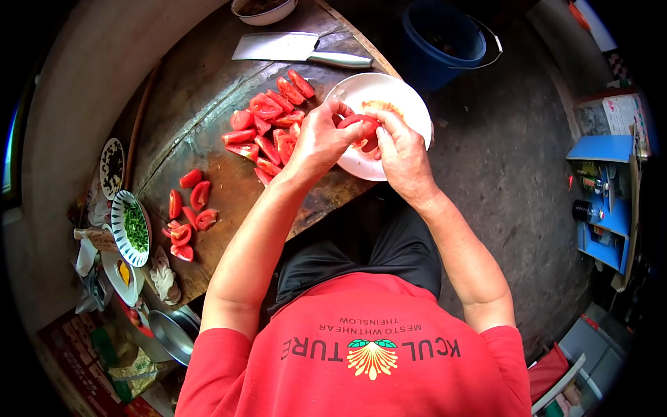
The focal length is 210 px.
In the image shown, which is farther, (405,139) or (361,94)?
(361,94)

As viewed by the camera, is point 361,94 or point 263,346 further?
point 361,94

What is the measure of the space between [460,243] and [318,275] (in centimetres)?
28.3

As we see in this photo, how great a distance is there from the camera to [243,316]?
23.7cm

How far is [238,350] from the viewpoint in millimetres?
182

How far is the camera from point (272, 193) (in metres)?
0.232

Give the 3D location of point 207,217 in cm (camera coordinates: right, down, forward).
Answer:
(-24.9, 1.3, 37.8)

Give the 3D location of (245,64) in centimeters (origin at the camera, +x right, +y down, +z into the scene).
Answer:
(-17.3, -29.8, 33.4)

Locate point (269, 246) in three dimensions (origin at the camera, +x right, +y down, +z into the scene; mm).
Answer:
(-75, 43, 251)

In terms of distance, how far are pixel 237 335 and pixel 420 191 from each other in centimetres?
27.0

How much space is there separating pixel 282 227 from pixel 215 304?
0.135m

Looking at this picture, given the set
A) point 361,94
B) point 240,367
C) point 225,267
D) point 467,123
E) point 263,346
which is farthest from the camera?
point 467,123

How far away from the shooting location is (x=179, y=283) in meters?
0.424

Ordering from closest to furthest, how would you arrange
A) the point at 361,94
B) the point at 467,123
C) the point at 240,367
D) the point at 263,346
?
the point at 240,367
the point at 263,346
the point at 361,94
the point at 467,123

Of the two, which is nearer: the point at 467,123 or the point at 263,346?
the point at 263,346

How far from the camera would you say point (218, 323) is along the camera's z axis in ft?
0.671

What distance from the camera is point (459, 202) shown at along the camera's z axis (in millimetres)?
898

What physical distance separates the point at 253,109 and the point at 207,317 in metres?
0.329

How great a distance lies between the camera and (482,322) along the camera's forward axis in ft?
0.685

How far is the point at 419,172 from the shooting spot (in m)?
0.221

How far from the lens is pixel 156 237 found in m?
0.404

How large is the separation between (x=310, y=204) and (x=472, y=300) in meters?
0.309

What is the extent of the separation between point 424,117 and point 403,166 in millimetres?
149
